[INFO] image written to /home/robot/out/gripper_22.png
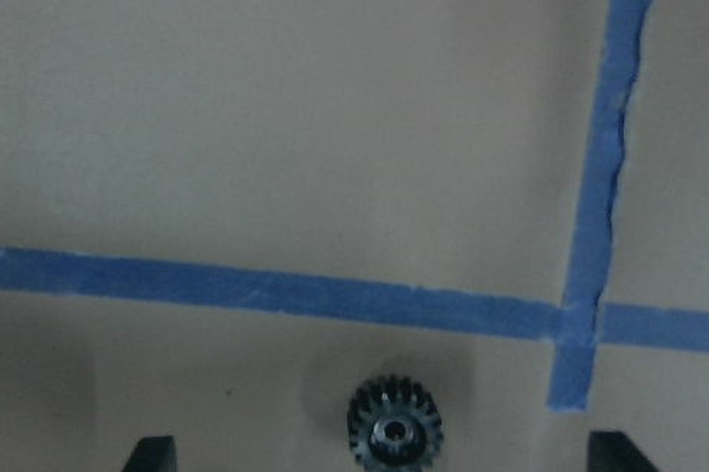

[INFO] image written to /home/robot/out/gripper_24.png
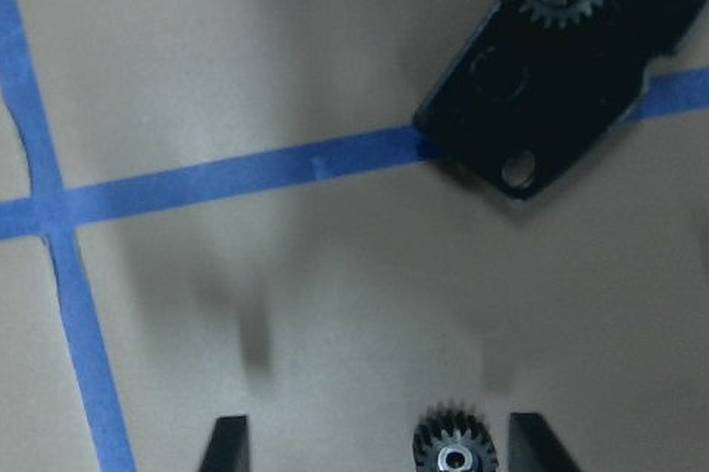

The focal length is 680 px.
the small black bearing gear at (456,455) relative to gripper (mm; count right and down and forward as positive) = [22, 11, 20]
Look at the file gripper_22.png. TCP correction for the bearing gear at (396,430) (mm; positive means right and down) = [4, -4]
